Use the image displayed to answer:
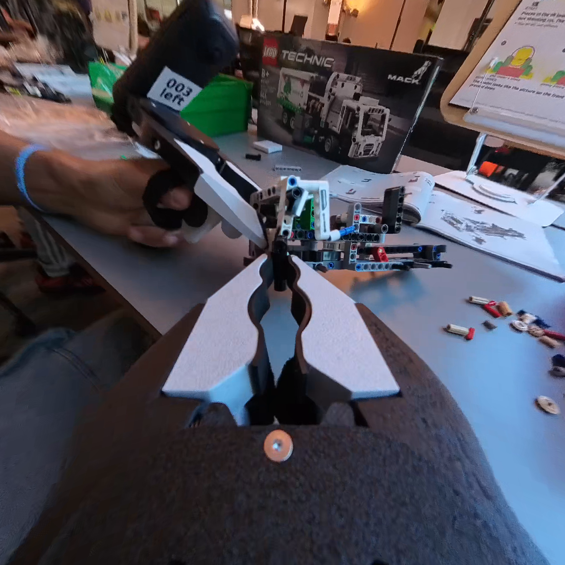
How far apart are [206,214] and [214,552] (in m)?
0.178

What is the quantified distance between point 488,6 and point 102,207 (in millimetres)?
4720

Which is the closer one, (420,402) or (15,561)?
(15,561)

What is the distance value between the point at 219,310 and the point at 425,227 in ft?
1.215

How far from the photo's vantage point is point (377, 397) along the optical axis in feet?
0.206

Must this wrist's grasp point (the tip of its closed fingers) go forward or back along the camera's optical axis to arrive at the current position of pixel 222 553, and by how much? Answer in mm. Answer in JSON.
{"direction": "back", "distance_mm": 115}

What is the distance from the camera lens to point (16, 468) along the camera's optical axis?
253 millimetres

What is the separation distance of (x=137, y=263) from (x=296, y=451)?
247 millimetres

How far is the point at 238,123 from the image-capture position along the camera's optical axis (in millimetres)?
610

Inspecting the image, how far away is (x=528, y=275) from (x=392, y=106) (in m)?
0.362

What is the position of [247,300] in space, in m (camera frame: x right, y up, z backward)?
(-0.014, -0.007, -0.096)

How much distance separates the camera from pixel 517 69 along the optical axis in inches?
15.38

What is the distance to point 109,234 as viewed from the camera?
0.883 feet

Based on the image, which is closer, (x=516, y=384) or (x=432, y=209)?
(x=516, y=384)

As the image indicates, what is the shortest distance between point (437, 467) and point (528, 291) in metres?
0.356

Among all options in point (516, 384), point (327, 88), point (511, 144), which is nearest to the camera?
point (516, 384)

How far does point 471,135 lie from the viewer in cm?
111.4

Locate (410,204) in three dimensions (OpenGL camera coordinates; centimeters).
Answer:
(19.0, 11.6, -35.4)

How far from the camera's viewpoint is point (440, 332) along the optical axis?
0.736 feet

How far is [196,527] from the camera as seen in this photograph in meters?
0.040

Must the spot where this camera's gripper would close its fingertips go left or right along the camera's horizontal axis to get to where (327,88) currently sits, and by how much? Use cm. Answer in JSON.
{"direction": "right", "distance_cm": 9.2}

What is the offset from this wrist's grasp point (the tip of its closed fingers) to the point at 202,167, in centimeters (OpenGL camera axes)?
(-5.5, 6.5, -1.2)

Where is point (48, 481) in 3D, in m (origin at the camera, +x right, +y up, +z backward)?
(-0.260, -0.222, -0.264)

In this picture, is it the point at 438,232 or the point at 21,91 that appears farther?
the point at 21,91

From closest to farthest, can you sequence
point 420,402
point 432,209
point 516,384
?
point 420,402
point 516,384
point 432,209

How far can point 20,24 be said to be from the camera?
1.681m

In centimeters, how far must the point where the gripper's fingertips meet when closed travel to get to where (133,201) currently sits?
16.2
